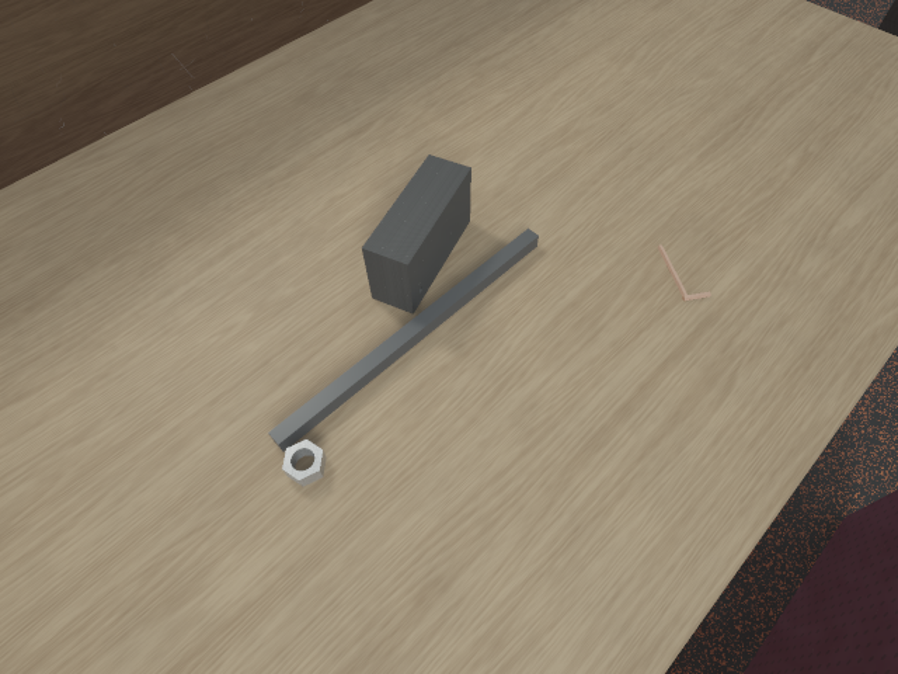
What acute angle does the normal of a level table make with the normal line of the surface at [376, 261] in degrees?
89 deg
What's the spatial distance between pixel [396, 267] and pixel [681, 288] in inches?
9.4 inches
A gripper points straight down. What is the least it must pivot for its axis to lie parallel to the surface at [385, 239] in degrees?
90 deg
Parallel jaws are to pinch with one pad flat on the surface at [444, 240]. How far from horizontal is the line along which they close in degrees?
0 deg
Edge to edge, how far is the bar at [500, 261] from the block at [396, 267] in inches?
0.4 inches
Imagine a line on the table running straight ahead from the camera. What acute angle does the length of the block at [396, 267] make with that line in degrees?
26 deg
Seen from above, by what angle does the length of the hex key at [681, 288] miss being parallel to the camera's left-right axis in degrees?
79 deg
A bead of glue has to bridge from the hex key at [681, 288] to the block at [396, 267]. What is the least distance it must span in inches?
6.6 inches
